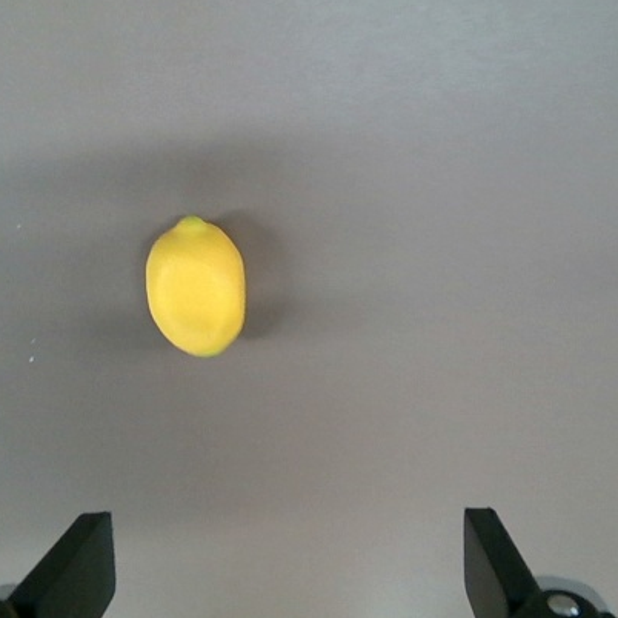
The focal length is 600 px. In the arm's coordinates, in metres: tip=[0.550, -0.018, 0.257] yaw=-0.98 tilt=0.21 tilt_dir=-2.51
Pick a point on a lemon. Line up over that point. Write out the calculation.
Lemon: at (197, 285)
Where the gripper would land: (304, 270)
Gap right in the picture ≈ -0.065 m
Gap up in the picture ≈ 0.004 m
Picture right, in the arm's axes = (cos(yaw), sin(yaw)) = (cos(-0.98), sin(-0.98)) = (0.557, -0.830)
Picture up, in the arm's axes = (-sin(yaw), cos(yaw)) = (0.830, 0.557)
Move = gap right * picture right + gap up * picture up = -0.065 * (0.557, -0.830) + 0.004 * (0.830, 0.557) = (-0.033, 0.056) m
New position = tip + move = (0.550, -0.018) + (-0.033, 0.056) = (0.517, 0.038) m
Distance to move = sqrt((-0.033)^2 + 0.056^2) = 0.065 m
Lined up before the move (within 0.02 m)? 0.065 >= 0.02, so no
